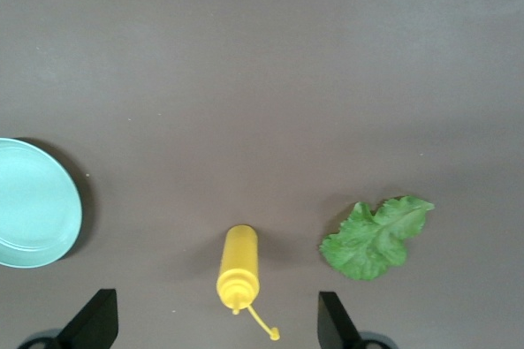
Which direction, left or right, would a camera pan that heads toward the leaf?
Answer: right
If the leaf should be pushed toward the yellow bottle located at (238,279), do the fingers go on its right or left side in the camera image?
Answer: right
